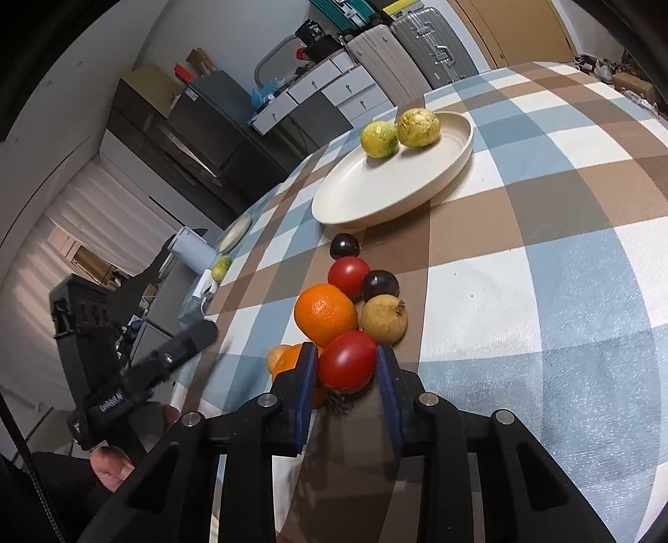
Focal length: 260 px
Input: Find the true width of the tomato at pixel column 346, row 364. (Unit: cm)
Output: The tomato at pixel column 346, row 364: about 2.8 cm.
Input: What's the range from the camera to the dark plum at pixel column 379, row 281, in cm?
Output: Maybe 16.7 cm.
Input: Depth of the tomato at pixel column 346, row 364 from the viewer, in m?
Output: I'd say 0.124 m.
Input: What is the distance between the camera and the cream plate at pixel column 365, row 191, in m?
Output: Somewhere near 0.295 m.
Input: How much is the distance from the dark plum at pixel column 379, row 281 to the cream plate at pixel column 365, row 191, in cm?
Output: 17.1 cm or so.
